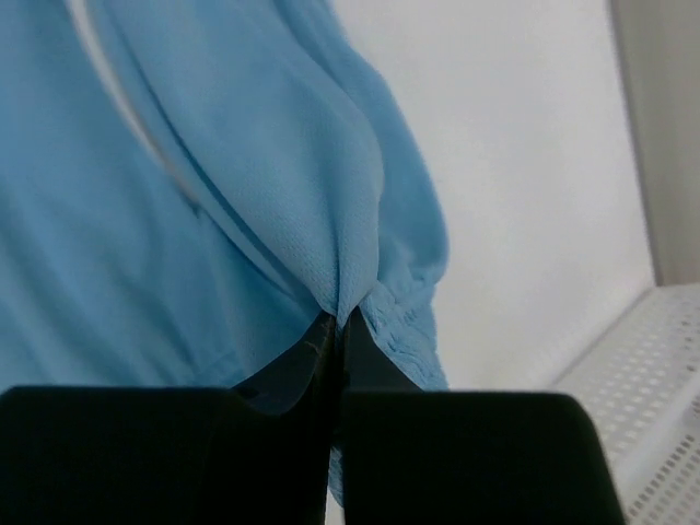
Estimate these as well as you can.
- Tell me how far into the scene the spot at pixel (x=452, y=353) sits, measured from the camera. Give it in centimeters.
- 30.9 centimeters
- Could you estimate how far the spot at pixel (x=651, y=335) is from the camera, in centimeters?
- 35.9 centimeters
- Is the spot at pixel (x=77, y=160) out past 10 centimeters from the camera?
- yes
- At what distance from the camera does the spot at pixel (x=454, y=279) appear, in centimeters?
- 29.8 centimeters
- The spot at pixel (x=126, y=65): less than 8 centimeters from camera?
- no
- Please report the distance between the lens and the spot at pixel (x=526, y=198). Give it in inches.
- 12.6 inches
